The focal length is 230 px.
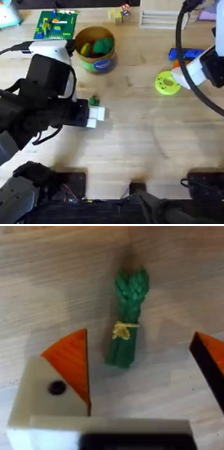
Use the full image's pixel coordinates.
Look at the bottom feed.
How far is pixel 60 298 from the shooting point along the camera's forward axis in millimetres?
223

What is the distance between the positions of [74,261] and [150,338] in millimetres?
116

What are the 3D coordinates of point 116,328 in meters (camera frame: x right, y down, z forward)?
(0.004, -0.009, 0.223)

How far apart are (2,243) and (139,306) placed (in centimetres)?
14.0

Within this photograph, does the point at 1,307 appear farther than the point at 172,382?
No

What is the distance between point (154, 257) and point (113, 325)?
0.275ft

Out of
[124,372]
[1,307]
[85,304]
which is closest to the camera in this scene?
[1,307]

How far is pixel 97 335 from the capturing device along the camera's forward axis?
239 mm

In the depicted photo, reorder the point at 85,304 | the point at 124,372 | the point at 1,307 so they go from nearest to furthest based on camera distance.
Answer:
the point at 1,307 < the point at 85,304 < the point at 124,372

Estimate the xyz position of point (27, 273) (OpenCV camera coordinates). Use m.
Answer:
(-0.081, -0.062, 0.210)

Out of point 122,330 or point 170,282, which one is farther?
point 170,282

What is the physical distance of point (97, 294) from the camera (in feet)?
0.767

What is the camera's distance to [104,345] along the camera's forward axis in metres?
0.243

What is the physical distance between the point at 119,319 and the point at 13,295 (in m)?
0.108

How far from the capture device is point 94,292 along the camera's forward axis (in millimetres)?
233

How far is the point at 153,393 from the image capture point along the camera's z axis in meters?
0.270

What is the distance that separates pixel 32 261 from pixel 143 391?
0.602 feet

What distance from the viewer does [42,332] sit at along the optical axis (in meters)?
0.222

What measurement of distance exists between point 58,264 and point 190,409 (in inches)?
8.97

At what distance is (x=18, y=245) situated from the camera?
205 millimetres

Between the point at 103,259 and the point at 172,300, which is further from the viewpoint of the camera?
the point at 172,300

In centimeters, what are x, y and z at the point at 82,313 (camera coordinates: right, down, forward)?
(-3.1, -2.5, 23.2)

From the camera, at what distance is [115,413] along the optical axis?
0.852 feet
